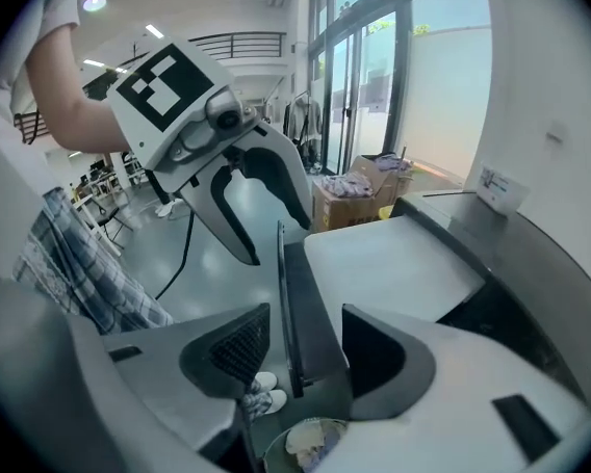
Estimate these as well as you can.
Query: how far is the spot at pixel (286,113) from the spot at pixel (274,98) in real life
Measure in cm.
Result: approximately 172.1 cm
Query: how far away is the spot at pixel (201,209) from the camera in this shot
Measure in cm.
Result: approximately 12.4 cm
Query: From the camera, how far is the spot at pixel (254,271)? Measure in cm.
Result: approximately 123.4 cm
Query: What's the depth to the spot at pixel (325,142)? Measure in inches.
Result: approximately 109.8 in
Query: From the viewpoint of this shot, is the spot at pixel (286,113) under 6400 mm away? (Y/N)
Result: Y
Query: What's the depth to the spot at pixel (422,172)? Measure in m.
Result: approximately 1.079 m
